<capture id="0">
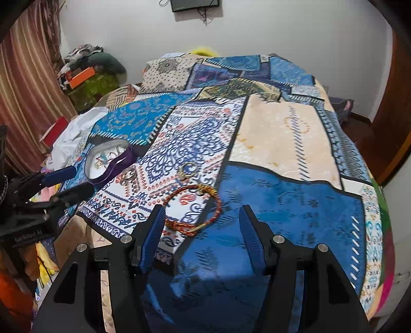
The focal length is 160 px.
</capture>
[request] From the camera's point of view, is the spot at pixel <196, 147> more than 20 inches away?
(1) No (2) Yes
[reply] 1
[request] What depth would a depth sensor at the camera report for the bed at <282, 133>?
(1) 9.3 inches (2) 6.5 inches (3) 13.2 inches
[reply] 1
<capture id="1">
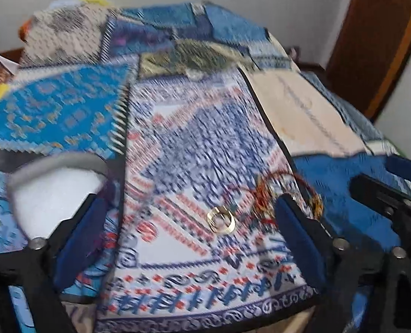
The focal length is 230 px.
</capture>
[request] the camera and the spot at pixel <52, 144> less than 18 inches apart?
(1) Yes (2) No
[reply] 1
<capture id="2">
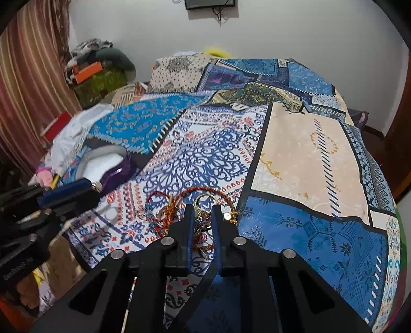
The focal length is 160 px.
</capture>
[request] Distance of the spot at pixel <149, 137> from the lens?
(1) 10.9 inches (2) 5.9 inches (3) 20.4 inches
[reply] 1
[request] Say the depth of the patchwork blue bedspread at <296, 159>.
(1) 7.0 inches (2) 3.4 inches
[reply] 1
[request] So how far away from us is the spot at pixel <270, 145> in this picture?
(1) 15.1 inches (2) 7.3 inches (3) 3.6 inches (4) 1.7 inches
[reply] 2
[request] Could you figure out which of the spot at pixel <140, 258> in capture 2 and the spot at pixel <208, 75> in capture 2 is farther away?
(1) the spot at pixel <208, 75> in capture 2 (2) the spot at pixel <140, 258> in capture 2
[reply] 1
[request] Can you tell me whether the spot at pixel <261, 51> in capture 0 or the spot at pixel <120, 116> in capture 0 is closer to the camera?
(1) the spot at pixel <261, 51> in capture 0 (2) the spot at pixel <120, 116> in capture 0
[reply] 2
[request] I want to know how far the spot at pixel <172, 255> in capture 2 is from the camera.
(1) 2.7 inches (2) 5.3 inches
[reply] 1
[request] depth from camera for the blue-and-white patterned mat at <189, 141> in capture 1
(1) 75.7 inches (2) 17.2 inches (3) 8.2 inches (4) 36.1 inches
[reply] 3
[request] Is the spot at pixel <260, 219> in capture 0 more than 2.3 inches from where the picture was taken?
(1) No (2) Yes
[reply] 2
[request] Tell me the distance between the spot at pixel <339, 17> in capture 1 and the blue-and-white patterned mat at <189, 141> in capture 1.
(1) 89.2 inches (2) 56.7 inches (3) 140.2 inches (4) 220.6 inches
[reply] 1
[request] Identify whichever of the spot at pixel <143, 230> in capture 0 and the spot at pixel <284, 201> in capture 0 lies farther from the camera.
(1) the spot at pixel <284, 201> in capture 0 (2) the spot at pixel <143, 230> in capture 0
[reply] 1
